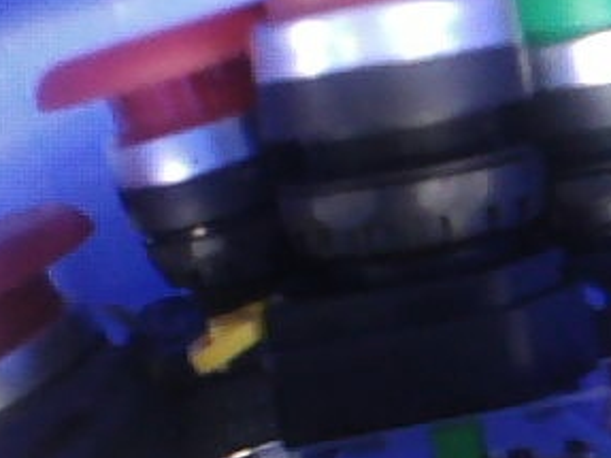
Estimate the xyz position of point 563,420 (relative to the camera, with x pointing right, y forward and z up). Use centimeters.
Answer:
(2.5, 10.1, -1.9)

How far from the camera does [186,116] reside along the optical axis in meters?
0.126

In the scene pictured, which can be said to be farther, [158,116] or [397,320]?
[158,116]

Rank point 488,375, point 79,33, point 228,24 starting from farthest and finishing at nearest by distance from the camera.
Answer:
1. point 79,33
2. point 228,24
3. point 488,375

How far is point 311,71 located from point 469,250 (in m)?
0.024

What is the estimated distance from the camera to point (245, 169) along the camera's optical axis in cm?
12.7

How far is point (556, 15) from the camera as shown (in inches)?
4.85

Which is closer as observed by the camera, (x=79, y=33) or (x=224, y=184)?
(x=224, y=184)

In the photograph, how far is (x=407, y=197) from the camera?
0.101 metres

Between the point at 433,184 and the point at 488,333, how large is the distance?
15 millimetres

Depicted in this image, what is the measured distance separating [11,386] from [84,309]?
0.53 inches

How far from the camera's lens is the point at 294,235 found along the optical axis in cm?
10.9

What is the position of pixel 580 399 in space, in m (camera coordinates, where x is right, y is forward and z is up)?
(0.027, 0.102, -0.017)

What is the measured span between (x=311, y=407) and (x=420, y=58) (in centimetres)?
3.5

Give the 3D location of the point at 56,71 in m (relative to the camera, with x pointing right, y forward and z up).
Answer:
(-0.029, 0.128, 0.019)

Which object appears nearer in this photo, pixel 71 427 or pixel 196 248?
pixel 71 427

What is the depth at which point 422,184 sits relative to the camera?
100 millimetres

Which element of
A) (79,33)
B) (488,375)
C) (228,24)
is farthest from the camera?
(79,33)

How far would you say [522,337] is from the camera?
10.0 cm

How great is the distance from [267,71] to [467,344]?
3.4 cm

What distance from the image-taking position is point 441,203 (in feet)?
0.331

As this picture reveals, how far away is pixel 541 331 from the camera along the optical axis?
0.330 ft
